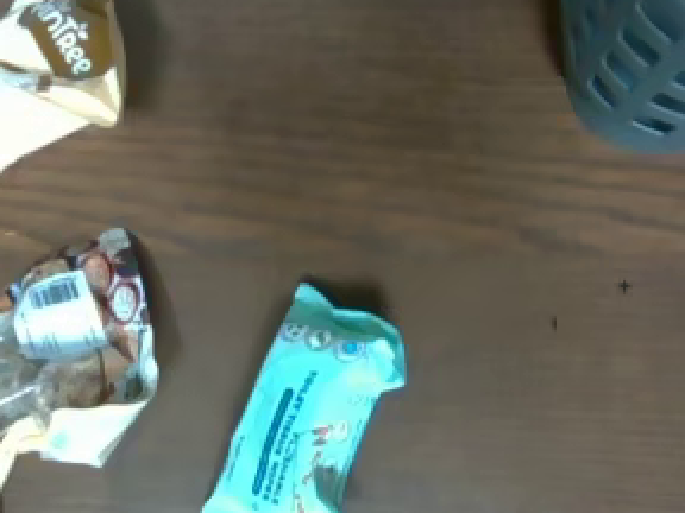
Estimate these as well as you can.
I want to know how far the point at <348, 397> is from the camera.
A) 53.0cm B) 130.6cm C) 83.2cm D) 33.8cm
D
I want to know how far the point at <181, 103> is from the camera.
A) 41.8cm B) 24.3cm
A
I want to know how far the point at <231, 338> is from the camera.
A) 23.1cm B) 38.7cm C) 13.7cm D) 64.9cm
B
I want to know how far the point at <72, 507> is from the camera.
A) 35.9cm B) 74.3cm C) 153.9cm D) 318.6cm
A
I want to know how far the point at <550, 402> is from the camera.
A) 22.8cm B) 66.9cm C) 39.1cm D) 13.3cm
C
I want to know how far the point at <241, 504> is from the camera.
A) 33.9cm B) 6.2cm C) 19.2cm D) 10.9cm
A
